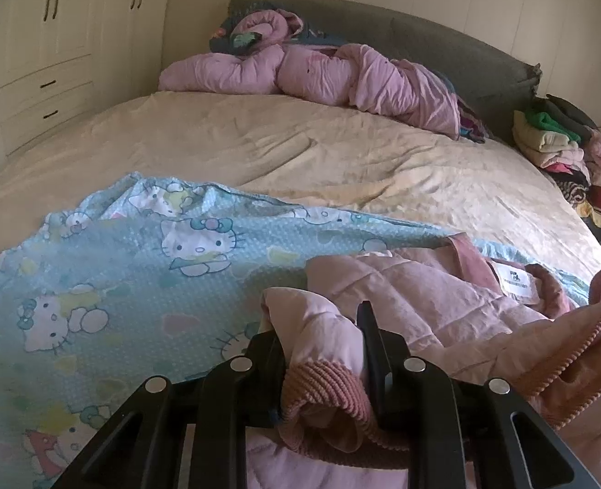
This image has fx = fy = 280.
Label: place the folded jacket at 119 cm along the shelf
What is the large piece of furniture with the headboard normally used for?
sleeping
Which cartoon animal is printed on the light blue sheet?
cat
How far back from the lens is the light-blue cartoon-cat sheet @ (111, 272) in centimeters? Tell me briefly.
Its depth is about 27.1 cm.
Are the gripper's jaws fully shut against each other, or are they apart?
apart, with fabric between them
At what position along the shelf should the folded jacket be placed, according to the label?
119 cm
